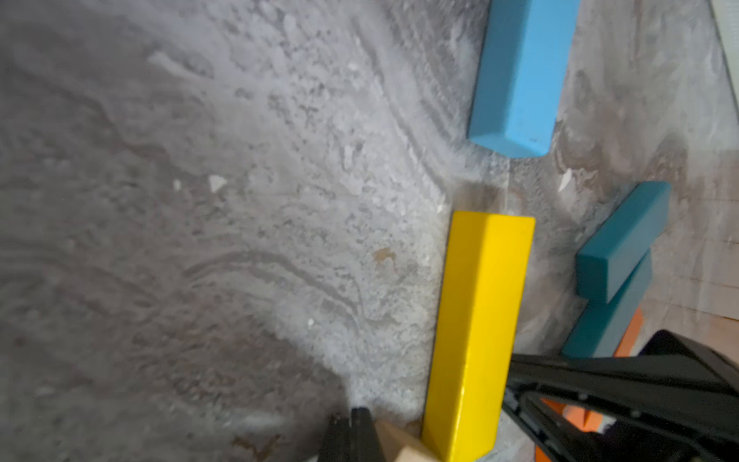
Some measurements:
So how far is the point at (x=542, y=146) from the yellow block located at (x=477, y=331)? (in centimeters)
6.2
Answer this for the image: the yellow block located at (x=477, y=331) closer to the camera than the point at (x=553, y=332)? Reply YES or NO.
YES
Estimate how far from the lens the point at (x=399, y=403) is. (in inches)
4.2
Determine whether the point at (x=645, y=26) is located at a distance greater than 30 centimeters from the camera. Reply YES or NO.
NO
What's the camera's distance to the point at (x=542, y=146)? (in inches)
4.2
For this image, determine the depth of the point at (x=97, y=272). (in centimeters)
5.3
